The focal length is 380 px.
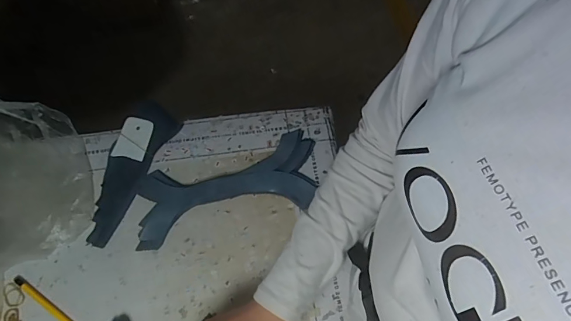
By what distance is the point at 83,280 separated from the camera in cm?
49.9

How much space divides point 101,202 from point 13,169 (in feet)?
0.462

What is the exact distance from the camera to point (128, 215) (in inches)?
21.20

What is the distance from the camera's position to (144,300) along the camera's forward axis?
48.2 cm

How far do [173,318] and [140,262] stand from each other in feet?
0.288

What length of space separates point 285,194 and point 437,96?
32.5cm

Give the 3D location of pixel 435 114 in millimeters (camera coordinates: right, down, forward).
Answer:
(89, -27, 227)

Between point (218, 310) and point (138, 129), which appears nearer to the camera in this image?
point (218, 310)

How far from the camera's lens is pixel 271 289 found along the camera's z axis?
1.206 ft

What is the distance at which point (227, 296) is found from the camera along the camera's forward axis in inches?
18.73

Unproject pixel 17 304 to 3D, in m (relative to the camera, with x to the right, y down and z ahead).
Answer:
(-0.341, 0.184, 0.487)

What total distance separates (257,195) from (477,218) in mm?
370

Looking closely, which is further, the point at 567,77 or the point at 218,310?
the point at 218,310

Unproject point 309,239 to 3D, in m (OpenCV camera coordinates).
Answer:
(0.024, 0.080, 0.384)

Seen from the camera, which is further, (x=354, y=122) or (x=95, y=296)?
(x=354, y=122)

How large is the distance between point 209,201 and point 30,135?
0.315m

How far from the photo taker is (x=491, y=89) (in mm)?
197

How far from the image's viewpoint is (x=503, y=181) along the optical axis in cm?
18.4

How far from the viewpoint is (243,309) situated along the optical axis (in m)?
0.374

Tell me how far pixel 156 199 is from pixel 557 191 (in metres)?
0.480

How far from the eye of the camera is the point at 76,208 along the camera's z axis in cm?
52.6

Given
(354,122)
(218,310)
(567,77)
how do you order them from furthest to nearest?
(354,122)
(218,310)
(567,77)

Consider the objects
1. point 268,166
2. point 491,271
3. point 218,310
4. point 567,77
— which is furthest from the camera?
point 268,166
